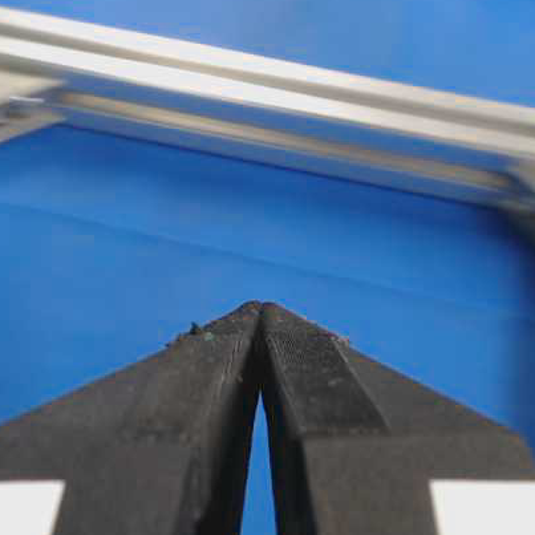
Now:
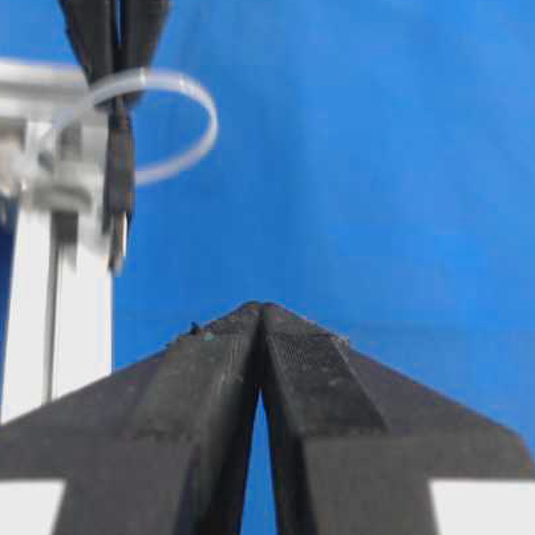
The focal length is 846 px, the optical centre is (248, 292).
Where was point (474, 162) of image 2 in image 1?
out of view
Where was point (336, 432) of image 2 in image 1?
on the gripper
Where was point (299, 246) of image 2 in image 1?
out of view
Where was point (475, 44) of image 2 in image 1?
out of view
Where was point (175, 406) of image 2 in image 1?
on the gripper
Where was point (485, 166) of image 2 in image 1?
out of view
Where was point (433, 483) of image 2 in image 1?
on the gripper
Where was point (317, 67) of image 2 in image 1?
out of view
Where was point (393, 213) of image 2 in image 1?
out of view
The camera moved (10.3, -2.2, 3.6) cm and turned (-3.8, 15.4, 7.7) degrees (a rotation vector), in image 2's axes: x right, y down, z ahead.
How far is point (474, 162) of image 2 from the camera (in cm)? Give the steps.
Same point in image 1: out of view, so can't triangulate
Depth by eye ≈ 38.0 cm
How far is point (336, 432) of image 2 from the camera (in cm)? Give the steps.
Same point in image 1: it moves with the camera, so can't triangulate
Depth by eye ≈ 8.0 cm
